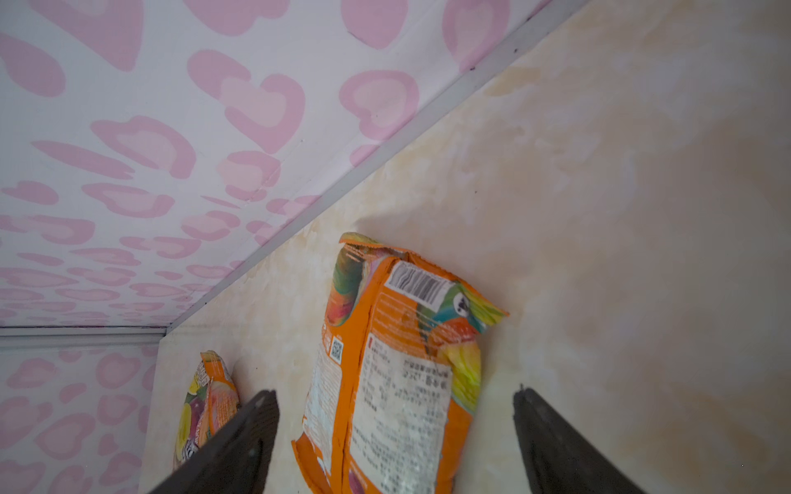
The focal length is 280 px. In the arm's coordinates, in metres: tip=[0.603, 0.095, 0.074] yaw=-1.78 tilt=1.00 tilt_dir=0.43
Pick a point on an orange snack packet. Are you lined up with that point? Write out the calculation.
Orange snack packet: at (394, 392)
Spot straight below the gripper: (444, 392)
Gap right in the picture ≈ -0.020 m
Gap up in the picture ≈ -0.001 m
Picture right, in the arm's axes = (cos(yaw), sin(yaw)) = (cos(-1.78), sin(-1.78)) = (-0.208, -0.978)
Picture up, in the arm's axes = (-sin(yaw), cos(yaw)) = (0.978, -0.208)
Move = gap right × picture right + gap up × picture up = -0.020 × (-0.208, -0.978) + (-0.001) × (0.978, -0.208) = (0.003, 0.020) m
Goal = tip + move = (0.603, 0.095) + (0.003, 0.020) = (0.606, 0.115) m
Length of the move = √(0.003² + 0.020²) = 0.02022 m
Lined up (within 0.02 m)? 0.02022 ≥ 0.02, so no
